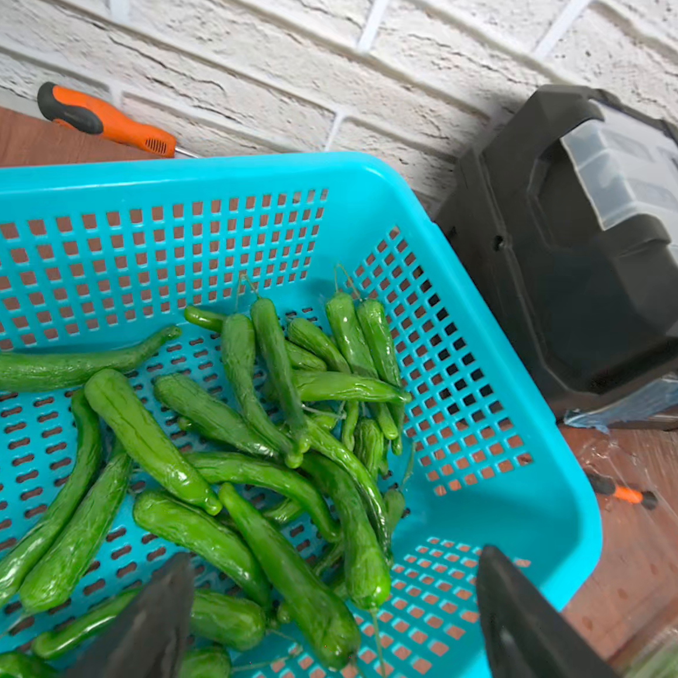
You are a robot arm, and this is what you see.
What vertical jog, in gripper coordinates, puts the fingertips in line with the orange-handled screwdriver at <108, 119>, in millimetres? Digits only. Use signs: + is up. 89
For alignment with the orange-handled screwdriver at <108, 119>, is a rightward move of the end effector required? No
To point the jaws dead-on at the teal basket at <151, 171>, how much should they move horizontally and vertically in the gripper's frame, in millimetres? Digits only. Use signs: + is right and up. (-92, 68)
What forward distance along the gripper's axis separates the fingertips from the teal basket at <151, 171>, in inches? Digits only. 5.5
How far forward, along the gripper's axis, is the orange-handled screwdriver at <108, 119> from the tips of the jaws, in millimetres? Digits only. 289
